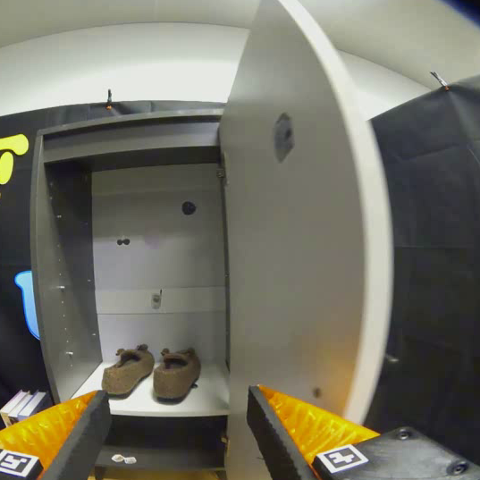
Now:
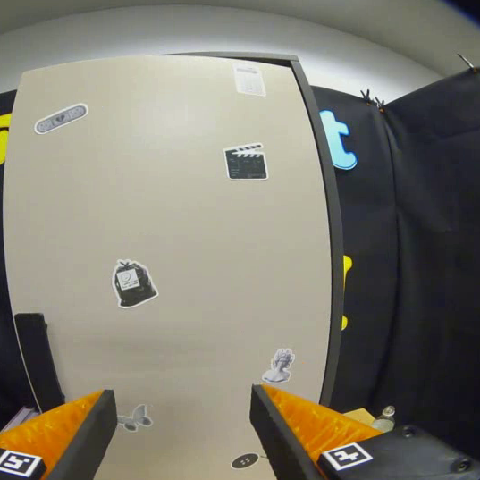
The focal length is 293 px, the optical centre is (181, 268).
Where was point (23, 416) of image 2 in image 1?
[20, 400]
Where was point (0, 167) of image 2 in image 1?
[4, 186]
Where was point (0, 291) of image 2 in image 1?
[3, 294]
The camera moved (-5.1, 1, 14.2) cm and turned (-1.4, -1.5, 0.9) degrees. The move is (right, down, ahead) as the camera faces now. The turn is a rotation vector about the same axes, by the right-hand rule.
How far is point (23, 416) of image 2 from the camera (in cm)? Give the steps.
In image 1: (20, 400)
Lens distortion: too large to triangulate
Depth by eye ≈ 48.4 cm
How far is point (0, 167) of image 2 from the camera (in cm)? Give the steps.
In image 1: (4, 186)
Lens distortion: too large to triangulate
Depth by eye ≈ 67.2 cm
